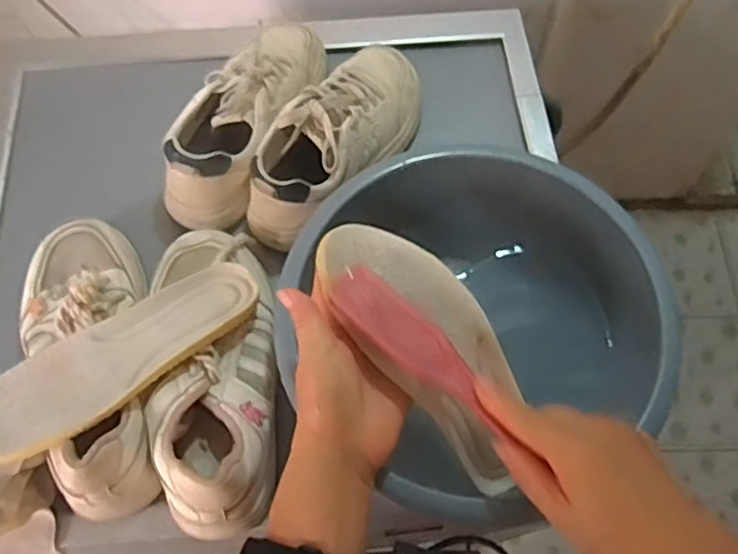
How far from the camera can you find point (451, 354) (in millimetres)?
422

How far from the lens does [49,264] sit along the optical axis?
0.570 metres

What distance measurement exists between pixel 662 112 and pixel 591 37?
34.9cm

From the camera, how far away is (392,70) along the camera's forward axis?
2.171 feet

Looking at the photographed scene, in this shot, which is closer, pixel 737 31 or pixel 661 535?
pixel 661 535

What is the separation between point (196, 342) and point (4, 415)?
14.5cm

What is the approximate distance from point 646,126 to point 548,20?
42.1 centimetres

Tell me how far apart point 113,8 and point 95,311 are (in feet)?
2.424

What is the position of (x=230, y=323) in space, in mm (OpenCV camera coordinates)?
(-112, 38, 529)

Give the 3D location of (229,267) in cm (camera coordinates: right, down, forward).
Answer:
(-11.7, -0.8, 55.0)

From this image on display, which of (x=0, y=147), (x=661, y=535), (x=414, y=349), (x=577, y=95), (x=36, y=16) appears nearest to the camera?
(x=661, y=535)

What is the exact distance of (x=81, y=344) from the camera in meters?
0.510

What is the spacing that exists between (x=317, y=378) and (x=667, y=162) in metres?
1.282

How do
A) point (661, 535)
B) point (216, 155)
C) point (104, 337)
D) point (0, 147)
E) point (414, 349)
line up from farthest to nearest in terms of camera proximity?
point (0, 147)
point (216, 155)
point (104, 337)
point (414, 349)
point (661, 535)

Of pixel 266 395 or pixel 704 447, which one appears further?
pixel 704 447

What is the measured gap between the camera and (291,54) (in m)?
0.660

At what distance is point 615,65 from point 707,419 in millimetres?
808

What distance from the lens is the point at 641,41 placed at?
3.579 feet

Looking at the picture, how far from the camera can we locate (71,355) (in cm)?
50.6

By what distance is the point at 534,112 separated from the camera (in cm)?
70.3

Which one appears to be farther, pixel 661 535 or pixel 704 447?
pixel 704 447

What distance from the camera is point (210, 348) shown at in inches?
20.44

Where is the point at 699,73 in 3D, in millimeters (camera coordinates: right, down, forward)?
(646, -396, 1258)
